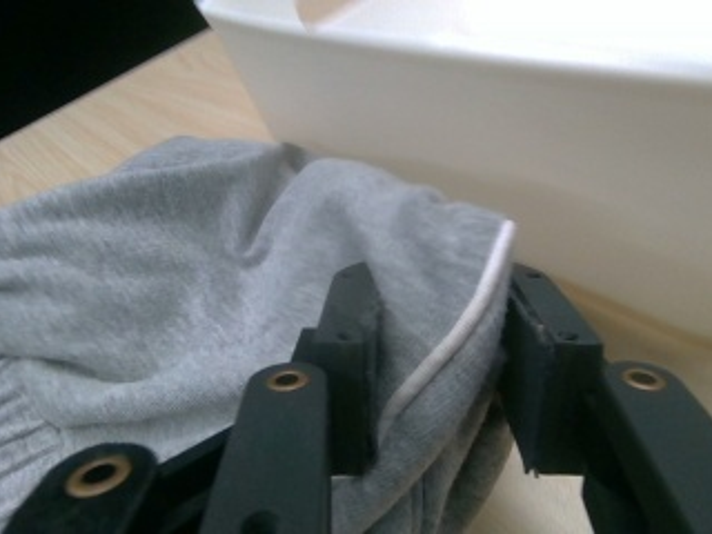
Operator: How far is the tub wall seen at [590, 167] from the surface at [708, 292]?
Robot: 52 mm
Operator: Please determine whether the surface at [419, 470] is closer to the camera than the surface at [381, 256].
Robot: yes
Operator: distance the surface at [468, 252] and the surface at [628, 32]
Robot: 247 mm
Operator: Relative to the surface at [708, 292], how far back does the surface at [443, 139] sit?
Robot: 27 mm
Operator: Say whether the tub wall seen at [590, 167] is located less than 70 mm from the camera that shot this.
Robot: no
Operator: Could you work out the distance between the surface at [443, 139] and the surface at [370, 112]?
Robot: 33 mm
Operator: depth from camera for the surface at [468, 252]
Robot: 108 mm
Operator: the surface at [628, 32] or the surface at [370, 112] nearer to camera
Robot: the surface at [370, 112]
